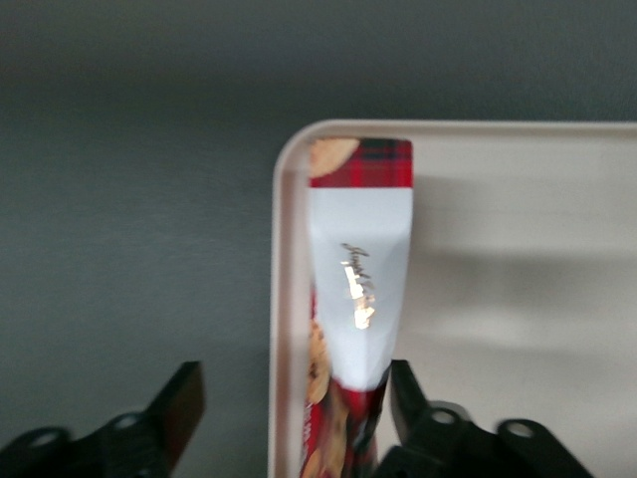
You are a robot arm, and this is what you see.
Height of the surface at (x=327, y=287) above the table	89 mm.
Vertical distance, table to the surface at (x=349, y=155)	86 mm.
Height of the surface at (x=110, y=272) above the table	0 mm.
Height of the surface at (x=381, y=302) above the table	91 mm.
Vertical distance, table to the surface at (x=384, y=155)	85 mm.
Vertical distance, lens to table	231 mm.
